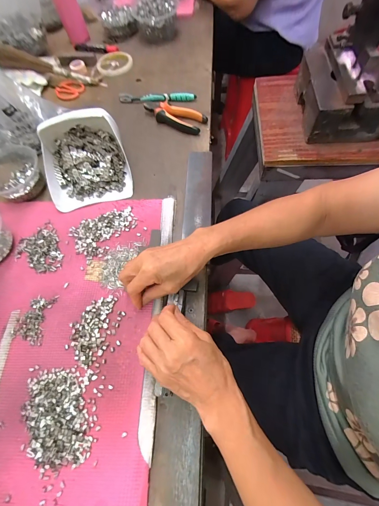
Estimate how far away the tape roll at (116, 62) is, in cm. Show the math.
Opposite edges: (96, 67), (132, 60)
Real span across the line of sight ~ 10.1 cm
Span in the image = sqrt((132 - 96)**2 + (67 - 60)**2) = 37 px
Focal length ~ 240 px
Depth = focal length * real span / span in the image = 240 * 10.1 / 37 = 65.5 cm
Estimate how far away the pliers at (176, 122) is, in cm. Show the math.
Opposite edges: (143, 104), (205, 124)
Real span across the line of sight ~ 14.6 cm
Span in the image = sqrt((205 - 143)**2 + (124 - 104)**2) = 65 px
Depth = focal length * real span / span in the image = 240 * 14.6 / 65 = 53.9 cm
